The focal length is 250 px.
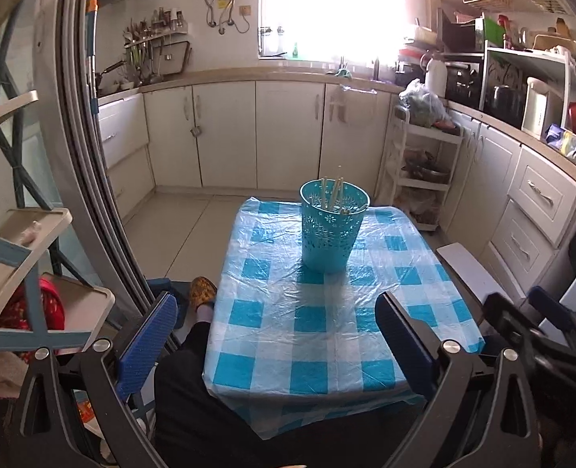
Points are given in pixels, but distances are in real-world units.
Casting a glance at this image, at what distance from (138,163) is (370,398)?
1588mm

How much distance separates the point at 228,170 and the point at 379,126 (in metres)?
0.926

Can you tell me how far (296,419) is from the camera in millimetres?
373

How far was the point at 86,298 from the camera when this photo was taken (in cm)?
29.9

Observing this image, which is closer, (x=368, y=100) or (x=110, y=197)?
(x=110, y=197)

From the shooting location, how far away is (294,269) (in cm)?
50.8

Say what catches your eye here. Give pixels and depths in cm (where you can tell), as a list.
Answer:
- counter [315, 348]: 36.4 cm
- cup [332, 229]: 42.3 cm
- bright window [328, 8]
- chopsticks [334, 195]: 49.8 cm

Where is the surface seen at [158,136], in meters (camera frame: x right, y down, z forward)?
(-0.805, -0.610, 1.298)

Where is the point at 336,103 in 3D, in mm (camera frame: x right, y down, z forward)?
(246, -635, 1068)

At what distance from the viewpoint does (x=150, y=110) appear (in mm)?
1189

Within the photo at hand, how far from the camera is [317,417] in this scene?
1.303ft

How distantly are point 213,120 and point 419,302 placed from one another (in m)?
1.321

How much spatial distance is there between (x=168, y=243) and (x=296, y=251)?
35.58 inches

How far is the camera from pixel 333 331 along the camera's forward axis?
39.1 centimetres

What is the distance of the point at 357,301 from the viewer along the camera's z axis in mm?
446

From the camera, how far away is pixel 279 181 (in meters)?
1.477

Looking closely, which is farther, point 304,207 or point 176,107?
point 176,107

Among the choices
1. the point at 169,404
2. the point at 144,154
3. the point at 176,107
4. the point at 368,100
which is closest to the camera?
the point at 169,404
